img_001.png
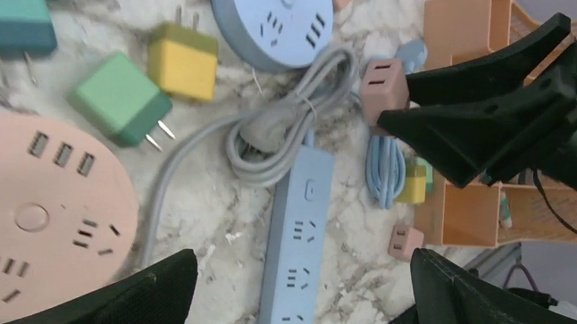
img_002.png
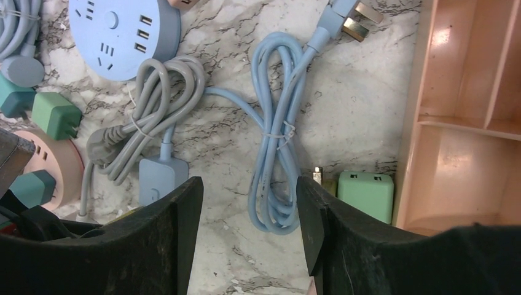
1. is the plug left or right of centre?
Left
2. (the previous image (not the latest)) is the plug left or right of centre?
Left
